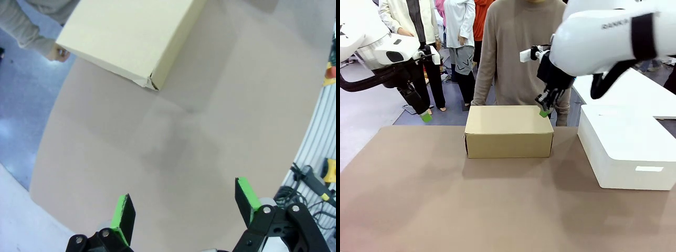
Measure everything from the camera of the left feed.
Operator: Depth reading at the box at (131, 36) (millimetres)?
Robot: 290
Operator: Distance from point (54, 216) to the box at (131, 36) (millimetres)?
Robot: 515
Operator: Checking: how far is point (134, 120) from my camera right now (millimetres)?
Robot: 415
Operator: Tell me the distance from the viewpoint to point (202, 216). In millimetres, please.
Robot: 421
Operator: Now find how far point (185, 111) is from point (199, 120). In millimetres, please.
Robot: 35
Operator: Need depth of point (54, 216) from the camera. In millimetres, please.
Robot: 448
Operator: Point (202, 216) to point (184, 66), how far (millimetres)?
Robot: 351
Operator: Depth ordering question: point (199, 120) in front of point (46, 242) relative to the camera? Reply YES or NO.
Robot: YES.
